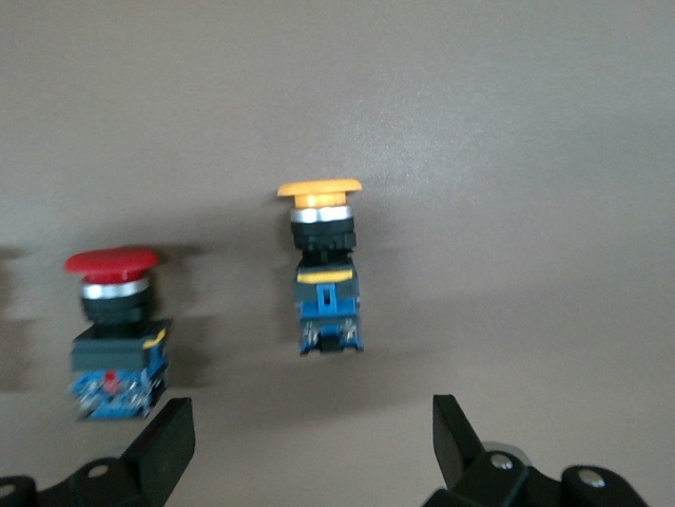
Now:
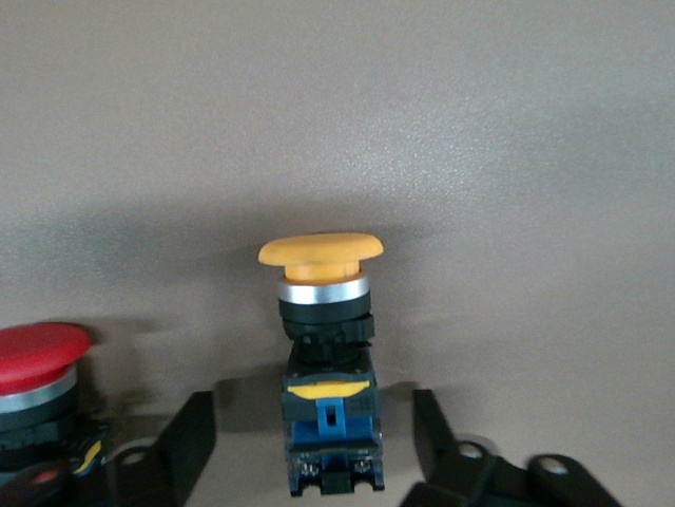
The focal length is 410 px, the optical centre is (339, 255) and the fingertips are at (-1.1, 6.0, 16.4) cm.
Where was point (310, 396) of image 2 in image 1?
[312, 281]
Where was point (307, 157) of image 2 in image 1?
[310, 128]
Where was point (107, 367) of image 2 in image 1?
[167, 281]
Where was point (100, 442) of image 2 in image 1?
[165, 329]
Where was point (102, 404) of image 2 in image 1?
[165, 307]
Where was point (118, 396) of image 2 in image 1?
[175, 302]
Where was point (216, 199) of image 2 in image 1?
[245, 157]
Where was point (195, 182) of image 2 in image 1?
[230, 145]
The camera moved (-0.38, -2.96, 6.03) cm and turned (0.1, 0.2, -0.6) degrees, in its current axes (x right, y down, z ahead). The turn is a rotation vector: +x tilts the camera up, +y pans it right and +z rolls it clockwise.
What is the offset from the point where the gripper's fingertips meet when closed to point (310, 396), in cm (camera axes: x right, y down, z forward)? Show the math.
Same point in image 1: (312, 281)
Lens distortion: small
With the camera's turn undone = (312, 281) rotated by (-0.1, -0.2, 0.6) degrees = (310, 281)
Disparity in y = 281 - 396 = -115 px
Pixels from centre = 281 - 255 = 26 px
Depth = (focal length * move down - pixels from centre * move ahead) / disparity = (410 * (-2.96) - 26 * 6.03) / (-115) = (-1213.6 - 156.78) / (-115) = -1370.38 / (-115) = 11.9 cm
Right of the camera = (x - centre x) * depth / focal length = (310 - 339) * 11.9 / 410 = -0.8 cm
Down from the camera = (y - centre y) * depth / focal length = (396 - 255) * 11.9 / 410 = 4.1 cm
From the fingertips = (right, down, depth) - fingertips = (-0.8, 4.1, 11.9) - (-1.1, 6.0, 16.4) = (0.3, -1.9, -4.5) cm
Would the fingertips close on that exact spot? no
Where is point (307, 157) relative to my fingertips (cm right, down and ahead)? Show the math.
Same point in image 1: (310, 128)
Lens distortion: small
With the camera's turn undone = (310, 128) rotated by (-0.1, -0.2, 0.6) degrees = (310, 128)
Disparity in y = 128 - 157 = -29 px
Pixels from centre = 128 - 255 = -127 px
Depth = (focal length * move down - pixels from centre * move ahead) / disparity = (410 * (-2.96) - (-127) * 6.03) / (-29) = (-1213.6 - (-765.81)) / (-29) = -447.79 / (-29) = 15.4 cm
Right of the camera = (x - centre x) * depth / focal length = (307 - 339) * 15.4 / 410 = -1.2 cm
Down from the camera = (y - centre y) * depth / focal length = (157 - 255) * 15.4 / 410 = -3.7 cm
From the fingertips = (right, down, depth) - fingertips = (-1.2, -3.7, 15.4) - (-1.1, 6.0, 16.4) = (-0.1, -9.7, -1.0) cm
Would the fingertips close on that exact spot? no
